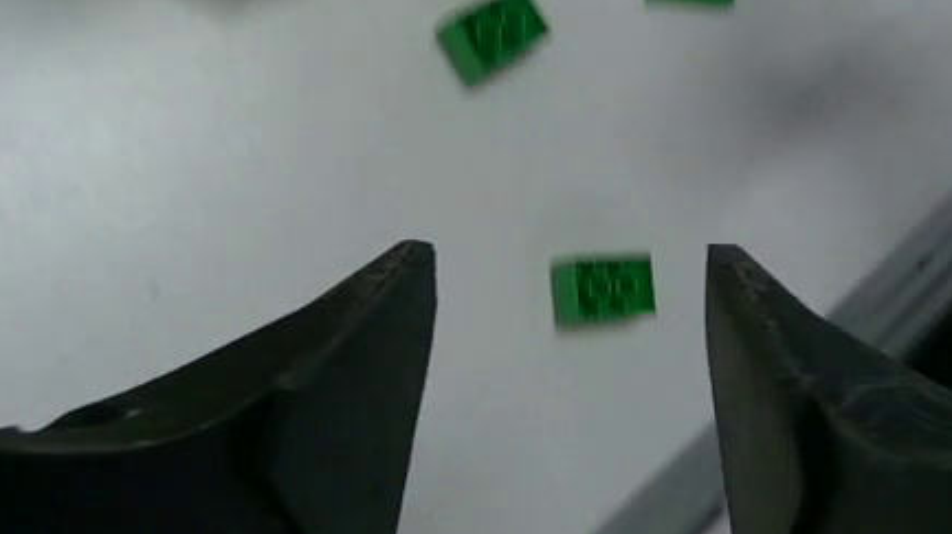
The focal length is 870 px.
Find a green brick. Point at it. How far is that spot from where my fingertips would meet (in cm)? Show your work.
Where the fingertips would meet: at (565, 261), depth: about 14.9 cm
Green brick: at (493, 34), depth: about 42.0 cm
Ahead = object depth - fingertip depth = 42.0 - 14.9 = 27.1 cm
Right of the fingertips: about -4.5 cm
Down from the fingertips: about -8.0 cm
Distance = sqrt(ahead^2 + right^2 + down^2) = sqrt(27.1^2 + (-4.5)^2 + (-8.0)^2) = 28.6 cm
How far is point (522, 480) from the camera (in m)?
0.41
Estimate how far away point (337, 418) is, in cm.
9.7
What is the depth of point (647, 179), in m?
0.48
